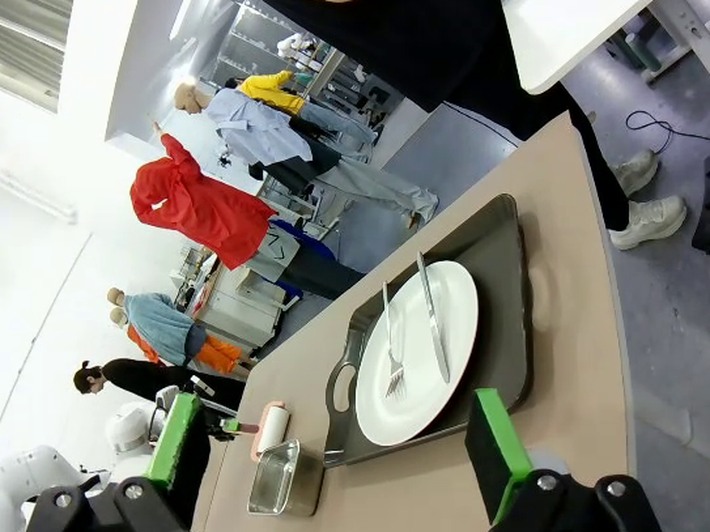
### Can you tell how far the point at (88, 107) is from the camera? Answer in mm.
3705 millimetres from the camera.

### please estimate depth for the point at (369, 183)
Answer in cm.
272.1 centimetres.

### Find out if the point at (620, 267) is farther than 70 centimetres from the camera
yes

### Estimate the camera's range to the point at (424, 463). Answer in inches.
Its depth is about 20.2 inches.

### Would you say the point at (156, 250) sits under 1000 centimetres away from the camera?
yes

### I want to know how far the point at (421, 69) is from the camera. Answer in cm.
The point at (421, 69) sits about 97.2 centimetres away.

